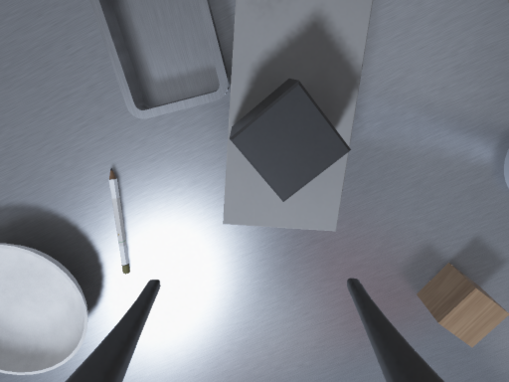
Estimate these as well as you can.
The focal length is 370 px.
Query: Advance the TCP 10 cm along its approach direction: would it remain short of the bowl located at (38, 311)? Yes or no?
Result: yes
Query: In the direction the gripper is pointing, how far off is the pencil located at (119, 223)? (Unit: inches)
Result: 8.2 in
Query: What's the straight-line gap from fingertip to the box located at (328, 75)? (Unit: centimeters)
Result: 15.6 cm
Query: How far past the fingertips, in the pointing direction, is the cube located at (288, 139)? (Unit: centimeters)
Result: 8.6 cm
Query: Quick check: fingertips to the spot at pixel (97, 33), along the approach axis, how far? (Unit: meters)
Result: 0.218 m
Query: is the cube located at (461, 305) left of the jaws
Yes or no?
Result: no
